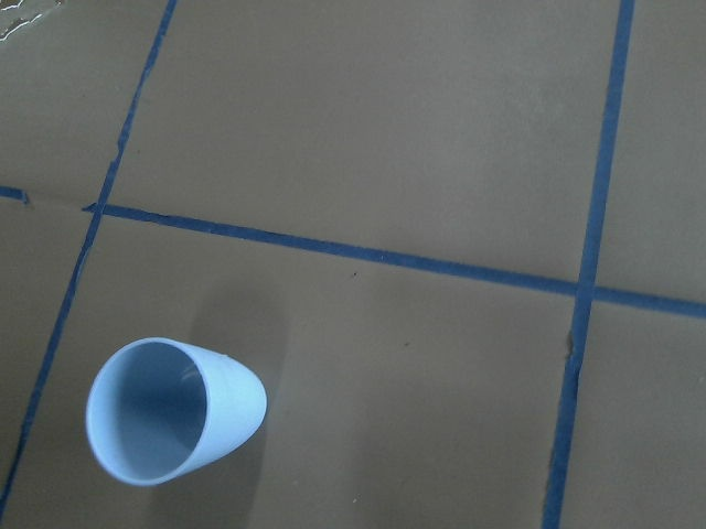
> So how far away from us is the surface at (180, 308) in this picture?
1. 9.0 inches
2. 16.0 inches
2
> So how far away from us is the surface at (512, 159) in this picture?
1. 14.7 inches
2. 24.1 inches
1
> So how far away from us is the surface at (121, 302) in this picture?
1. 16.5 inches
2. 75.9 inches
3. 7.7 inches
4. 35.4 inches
1
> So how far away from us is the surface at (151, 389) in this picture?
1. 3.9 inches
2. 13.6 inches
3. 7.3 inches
2
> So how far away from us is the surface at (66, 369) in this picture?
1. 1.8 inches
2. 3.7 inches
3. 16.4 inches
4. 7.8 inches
3
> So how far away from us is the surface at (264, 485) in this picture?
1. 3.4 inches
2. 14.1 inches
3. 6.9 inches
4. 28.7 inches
2
